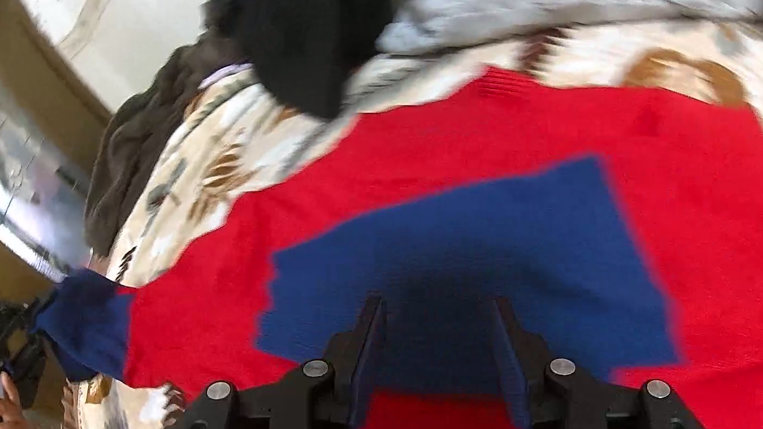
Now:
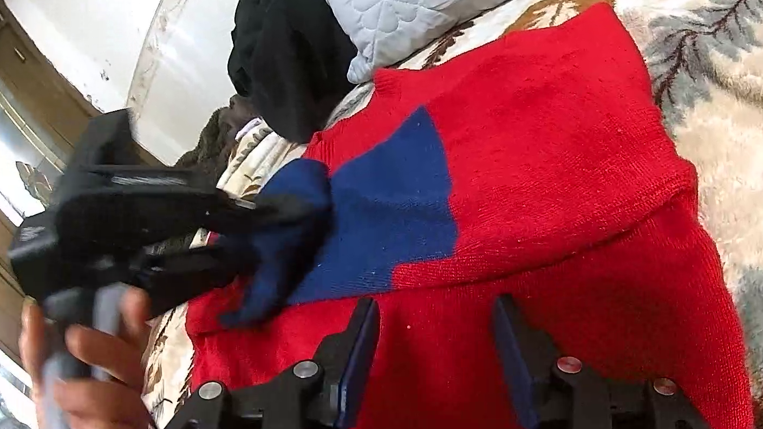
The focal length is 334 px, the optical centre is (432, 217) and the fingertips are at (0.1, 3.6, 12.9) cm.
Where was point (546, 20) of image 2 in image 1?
[672, 79]
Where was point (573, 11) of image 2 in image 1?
[703, 85]
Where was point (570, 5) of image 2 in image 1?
[697, 74]
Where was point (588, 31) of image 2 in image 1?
[745, 134]
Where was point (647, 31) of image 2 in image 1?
out of view
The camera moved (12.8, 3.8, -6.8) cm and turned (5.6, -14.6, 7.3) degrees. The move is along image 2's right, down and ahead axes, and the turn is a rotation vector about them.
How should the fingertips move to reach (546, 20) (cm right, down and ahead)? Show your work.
In image 1: (672, 79)
Lens distortion: too large to triangulate
Depth by eye ≈ 21.7 cm
Right of the camera ≈ 8.9 cm
Down from the camera ≈ -15.3 cm
Offset = (right, down, depth) - fingertips = (8.9, -15.3, 21.7) - (0.1, 3.6, 12.9) = (8.8, -18.9, 8.8) cm
Between the fingers? no
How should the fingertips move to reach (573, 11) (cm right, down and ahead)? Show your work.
In image 1: (703, 85)
Lens distortion: too large to triangulate
Depth by eye ≈ 19.8 cm
Right of the camera ≈ 10.5 cm
Down from the camera ≈ -15.3 cm
Offset = (right, down, depth) - fingertips = (10.5, -15.3, 19.8) - (0.1, 3.6, 12.9) = (10.4, -18.9, 6.9) cm
Between the fingers? no
